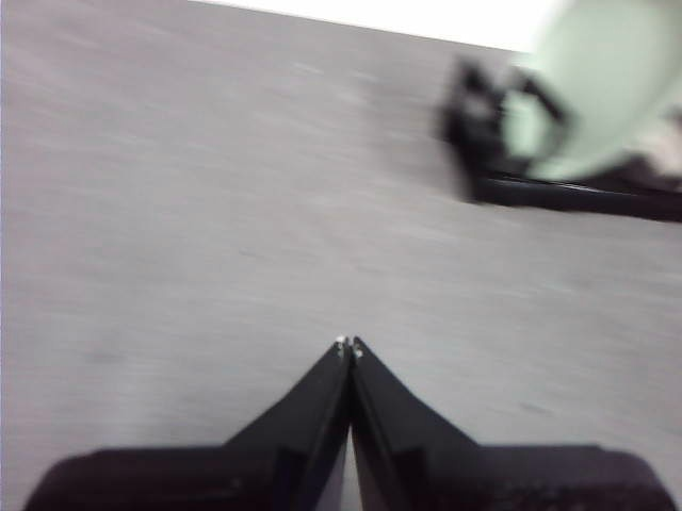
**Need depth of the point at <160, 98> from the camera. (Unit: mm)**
419 mm

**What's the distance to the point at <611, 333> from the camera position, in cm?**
30.4 cm

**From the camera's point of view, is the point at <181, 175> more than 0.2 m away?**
yes

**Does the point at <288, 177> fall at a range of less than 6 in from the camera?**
no

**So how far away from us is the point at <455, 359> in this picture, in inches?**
10.5 in

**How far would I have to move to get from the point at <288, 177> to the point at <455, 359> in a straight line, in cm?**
18.6 cm

